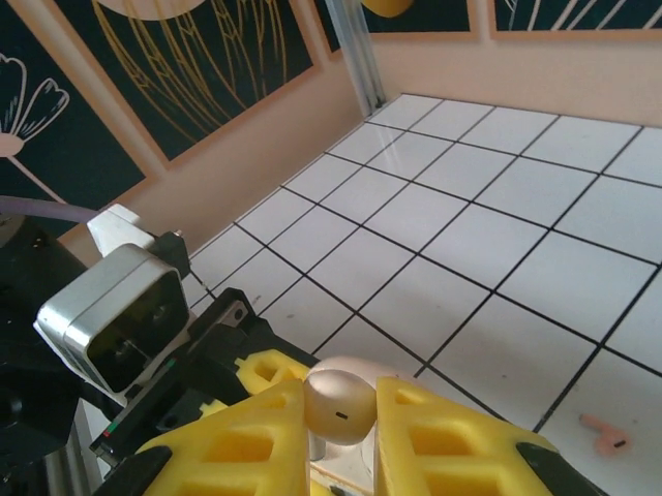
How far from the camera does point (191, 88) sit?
62.3cm

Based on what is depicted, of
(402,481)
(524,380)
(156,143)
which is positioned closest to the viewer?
(402,481)

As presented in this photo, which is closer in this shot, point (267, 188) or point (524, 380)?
point (524, 380)

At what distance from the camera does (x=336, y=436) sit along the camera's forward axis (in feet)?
0.28

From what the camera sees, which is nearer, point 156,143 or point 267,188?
point 156,143

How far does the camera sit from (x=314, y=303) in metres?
0.47

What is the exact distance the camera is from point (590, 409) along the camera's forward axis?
30.0 centimetres

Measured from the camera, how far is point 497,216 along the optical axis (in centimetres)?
46.8

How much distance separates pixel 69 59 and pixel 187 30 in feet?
0.54

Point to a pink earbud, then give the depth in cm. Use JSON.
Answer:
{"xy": [605, 436], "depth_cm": 27.9}

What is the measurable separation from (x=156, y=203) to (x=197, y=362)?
529 millimetres

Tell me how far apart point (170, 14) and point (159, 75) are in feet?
0.27

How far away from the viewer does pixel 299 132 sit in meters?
0.76

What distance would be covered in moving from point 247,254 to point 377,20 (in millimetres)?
462

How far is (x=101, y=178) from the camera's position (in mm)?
591

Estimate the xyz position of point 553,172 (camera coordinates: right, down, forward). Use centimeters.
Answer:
(26.6, -9.6, 48.4)

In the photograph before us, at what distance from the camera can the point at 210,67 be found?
62.8 cm

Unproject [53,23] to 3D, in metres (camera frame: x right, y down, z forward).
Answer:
(-0.342, -0.283, 0.499)
